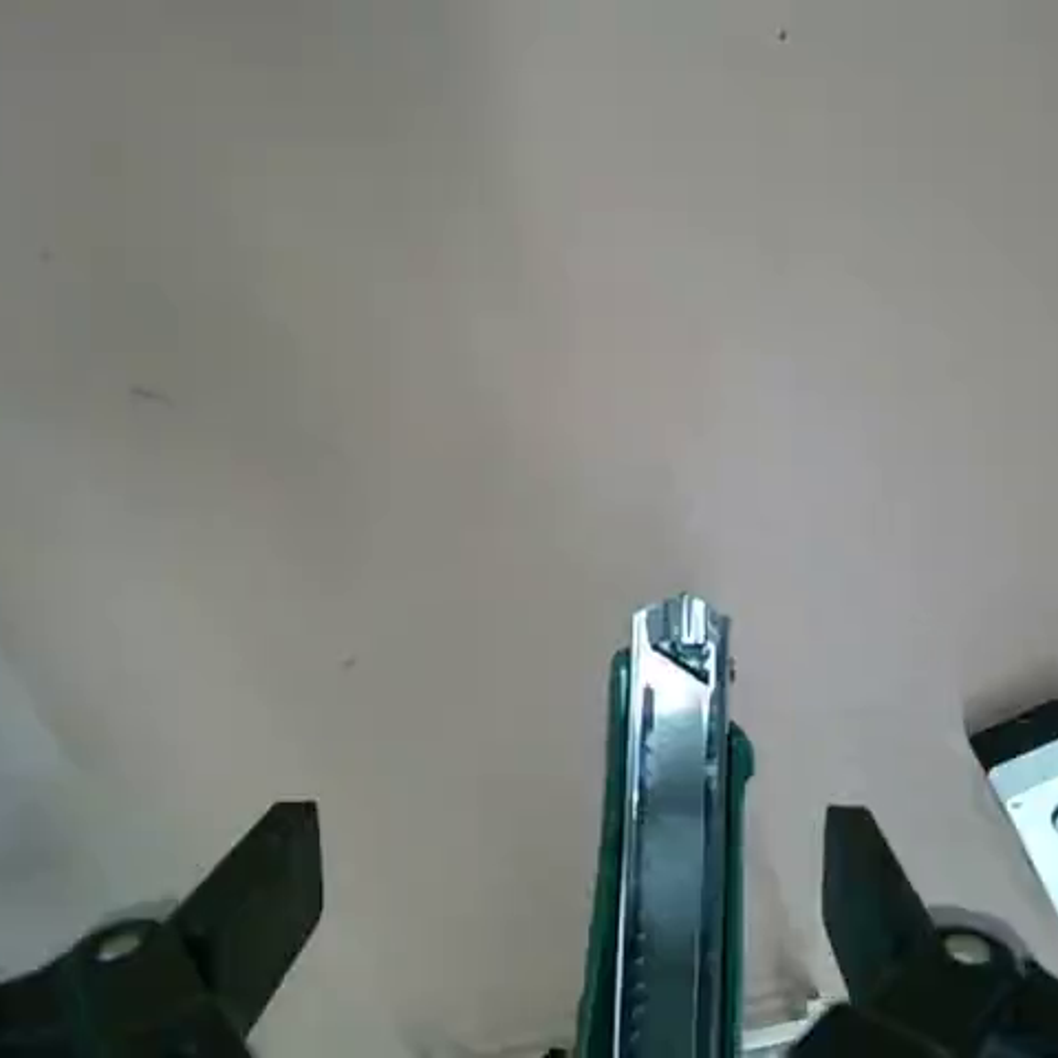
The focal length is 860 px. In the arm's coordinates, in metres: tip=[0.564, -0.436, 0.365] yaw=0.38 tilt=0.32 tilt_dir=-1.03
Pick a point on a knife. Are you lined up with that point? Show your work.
Knife: pixel (675, 792)
Spot straight below the gripper: (584, 360)
Offset right in the picture ≈ 0.021 m
Offset up in the picture ≈ -0.017 m
Picture right, in the arm's axes = (cos(yaw), sin(yaw)) = (cos(0.38), sin(0.38)) = (0.929, 0.371)
Picture up, in the arm's axes = (-sin(yaw), cos(yaw)) = (-0.371, 0.929)
Move = offset right × picture right + offset up × picture up = 0.021 × (0.929, 0.371) + (-0.017) × (-0.371, 0.929) = (0.026, -0.008) m
New position = tip + move = (0.564, -0.436) + (0.026, -0.008) = (0.590, -0.444) m
Distance to move = √(0.026² + (-0.008)²) = 0.027 m
Lined up (within 0.02 m)? 0.027 ≥ 0.02, so no
